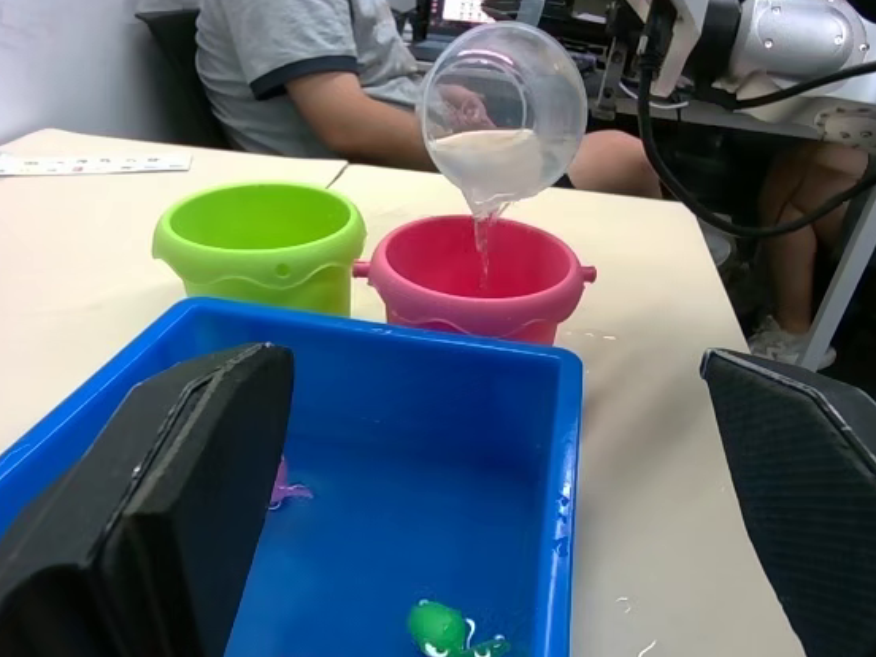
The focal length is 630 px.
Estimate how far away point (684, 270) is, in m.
0.58
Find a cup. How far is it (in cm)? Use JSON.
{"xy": [281, 221], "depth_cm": 41.7}
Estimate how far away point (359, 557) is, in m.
0.27
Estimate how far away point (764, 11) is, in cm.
32.7
